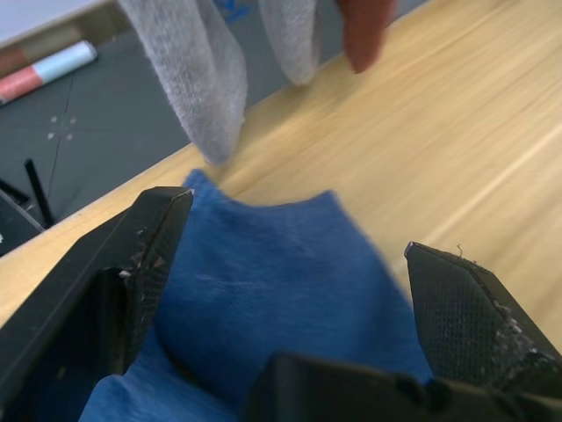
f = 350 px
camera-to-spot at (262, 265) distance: 13.5 cm
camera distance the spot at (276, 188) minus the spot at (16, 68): -77.1 cm
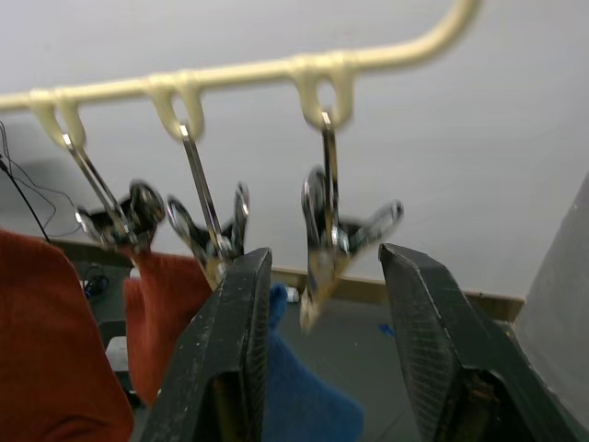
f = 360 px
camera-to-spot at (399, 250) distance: 9.8 cm
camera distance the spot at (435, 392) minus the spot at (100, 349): -14.5 cm
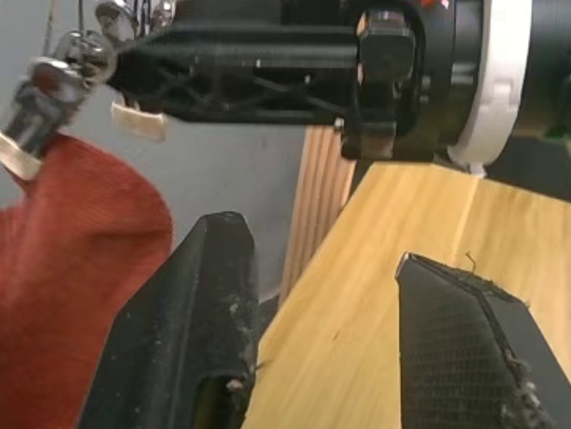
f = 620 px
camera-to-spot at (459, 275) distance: 8.6 cm
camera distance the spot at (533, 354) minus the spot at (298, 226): -59.6 cm
